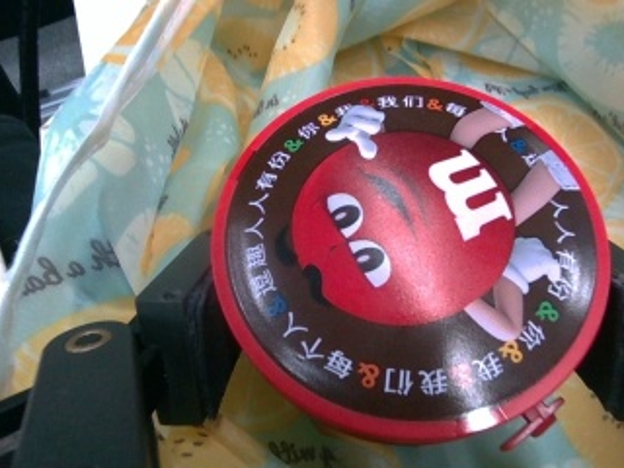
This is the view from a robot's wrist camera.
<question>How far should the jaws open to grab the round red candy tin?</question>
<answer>Approx. 0.07 meters.</answer>
